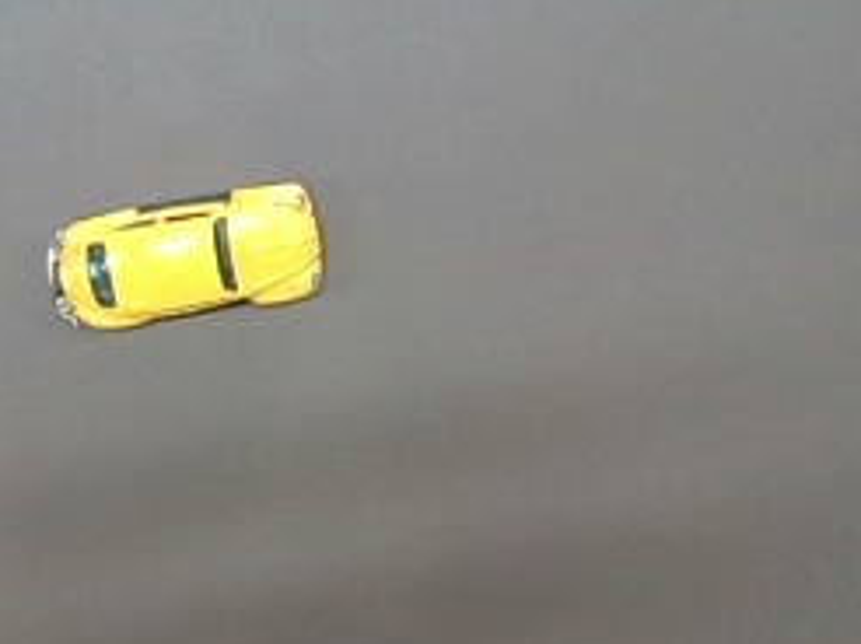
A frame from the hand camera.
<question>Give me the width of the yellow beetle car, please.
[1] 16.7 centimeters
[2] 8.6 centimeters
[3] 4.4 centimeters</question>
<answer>3</answer>
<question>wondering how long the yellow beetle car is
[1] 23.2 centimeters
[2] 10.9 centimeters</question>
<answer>2</answer>
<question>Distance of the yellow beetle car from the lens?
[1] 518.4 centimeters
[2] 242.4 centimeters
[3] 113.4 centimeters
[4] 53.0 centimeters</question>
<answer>4</answer>
